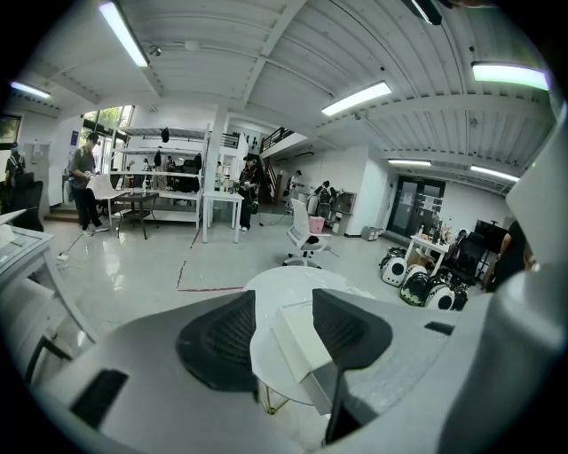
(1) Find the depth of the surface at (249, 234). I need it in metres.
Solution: Close to 2.637 metres.
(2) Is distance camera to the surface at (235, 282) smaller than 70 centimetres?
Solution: no
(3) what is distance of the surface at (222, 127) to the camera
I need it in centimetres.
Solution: Depth: 236.5 centimetres.
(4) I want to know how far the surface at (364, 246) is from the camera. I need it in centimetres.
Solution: Close to 325.4 centimetres.
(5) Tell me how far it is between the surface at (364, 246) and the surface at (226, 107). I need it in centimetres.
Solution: About 472.5 centimetres, straight-line.
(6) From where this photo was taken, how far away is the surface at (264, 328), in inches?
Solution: 11.2 inches from the camera.
